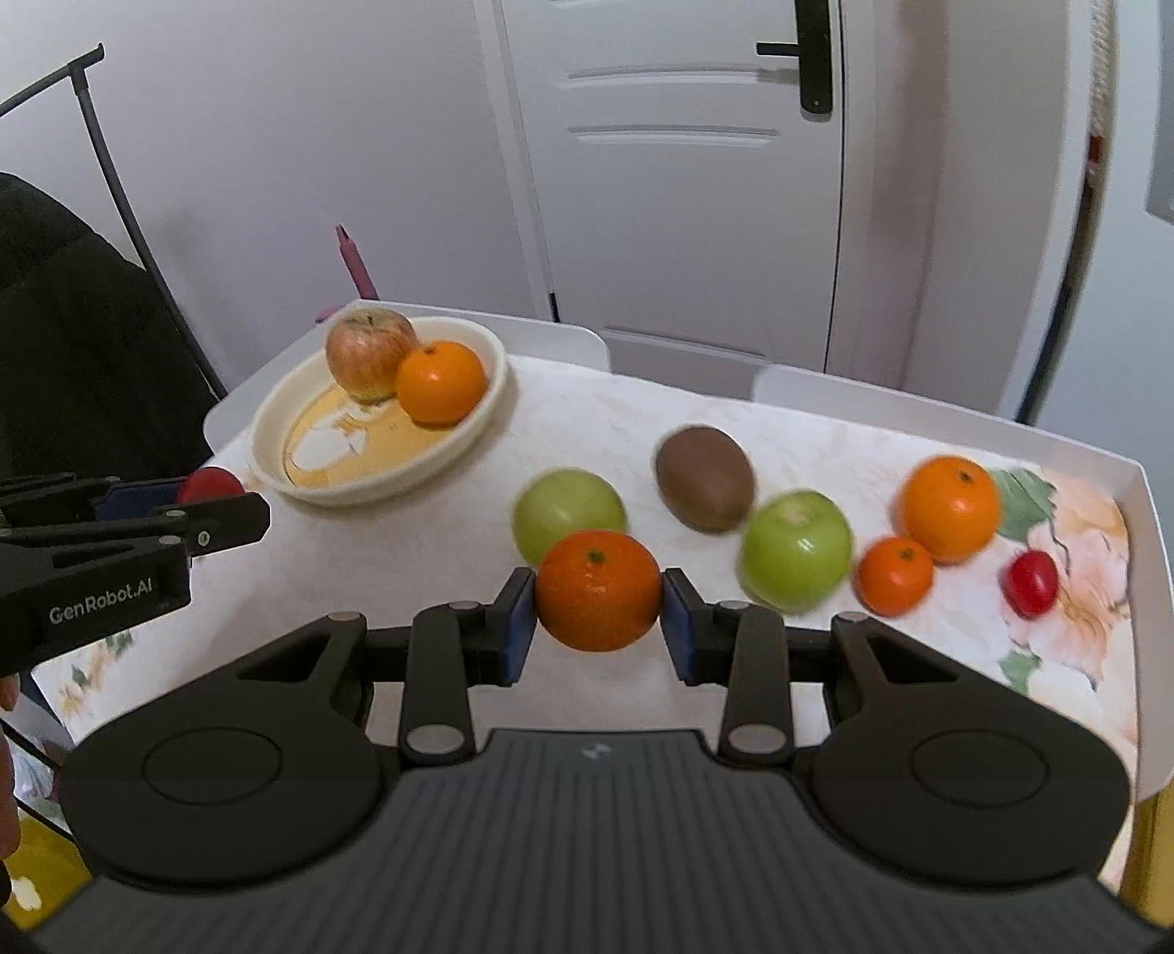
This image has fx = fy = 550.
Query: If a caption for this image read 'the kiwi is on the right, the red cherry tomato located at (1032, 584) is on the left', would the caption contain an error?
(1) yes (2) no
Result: 1
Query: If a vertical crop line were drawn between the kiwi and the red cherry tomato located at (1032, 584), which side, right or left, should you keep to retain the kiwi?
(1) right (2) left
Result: 2
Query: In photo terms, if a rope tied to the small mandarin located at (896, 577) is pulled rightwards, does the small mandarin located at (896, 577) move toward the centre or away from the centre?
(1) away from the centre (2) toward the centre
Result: 1
